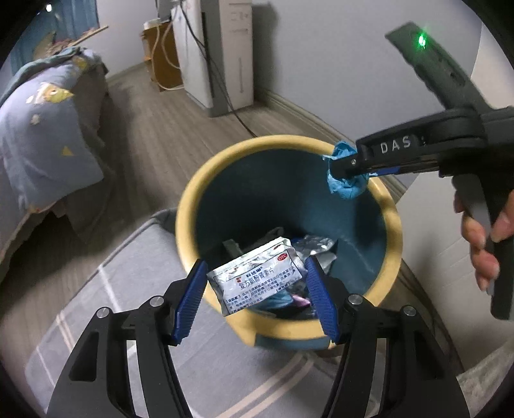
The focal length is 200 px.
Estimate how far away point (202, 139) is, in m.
0.705
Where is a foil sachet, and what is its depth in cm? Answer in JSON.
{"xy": [257, 278], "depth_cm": 11.4}
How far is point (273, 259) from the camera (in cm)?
11.7
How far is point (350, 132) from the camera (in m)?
0.572
